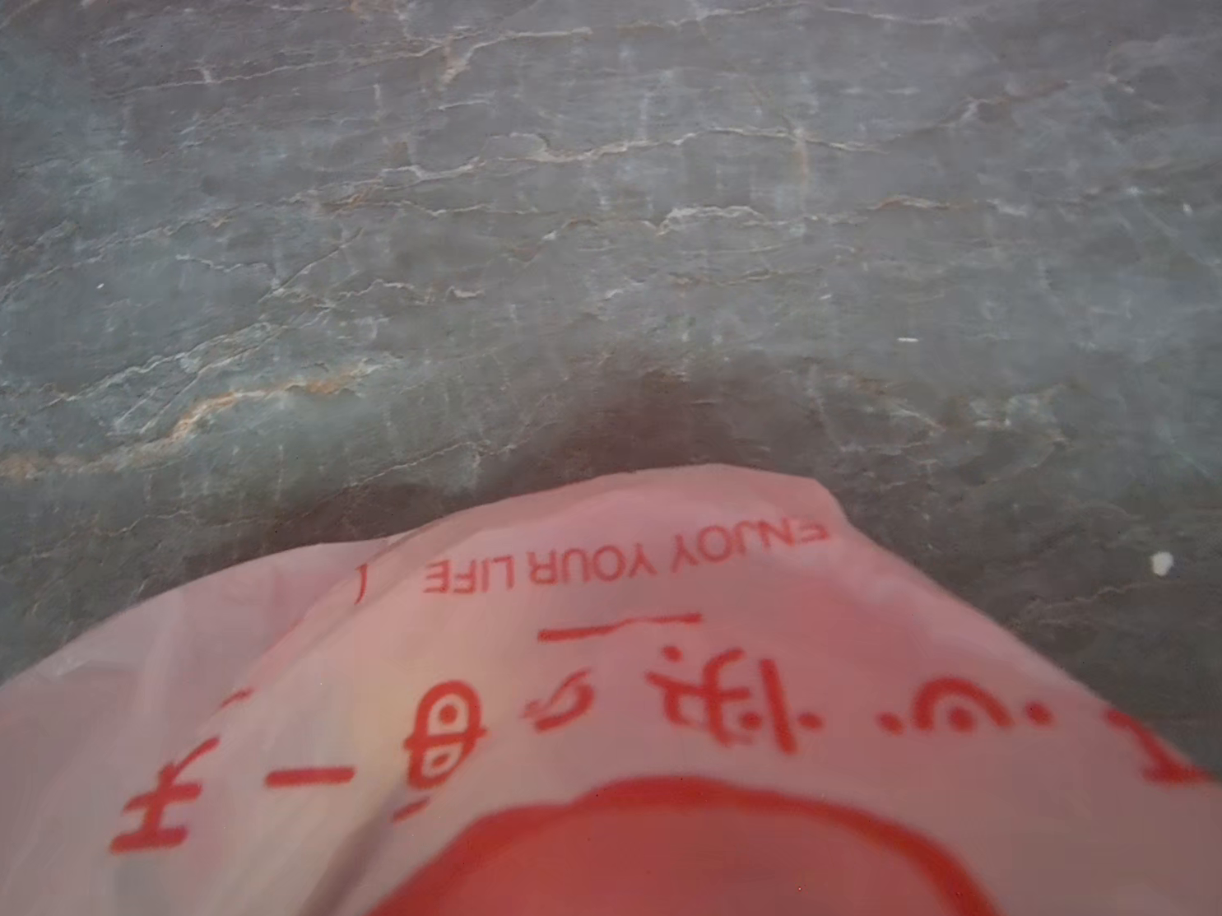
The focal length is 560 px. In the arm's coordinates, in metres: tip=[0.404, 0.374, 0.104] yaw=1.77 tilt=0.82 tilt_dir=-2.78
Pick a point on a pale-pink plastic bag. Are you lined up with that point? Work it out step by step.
Pale-pink plastic bag: at (419, 817)
Spot straight below the gripper: (597, 747)
Offset right in the image ≈ -0.017 m
Offset up in the image ≈ -0.001 m
Image right, in the arm's axes = (cos(yaw), sin(yaw)) = (cos(1.77), sin(1.77)) = (-0.198, 0.980)
Image up, in the arm's axes = (-sin(yaw), cos(yaw)) = (-0.980, -0.198)
Move = offset right × image right + offset up × image up = -0.017 × (-0.198, 0.980) + (-0.001) × (-0.980, -0.198) = (0.004, -0.016) m
Goal = tip + move = (0.404, 0.374) + (0.004, -0.016) = (0.408, 0.358) m
Length of the move = √(0.004² + (-0.016)²) = 0.016 m
Lined up (within 0.02 m)? 0.016 < 0.02, so yes
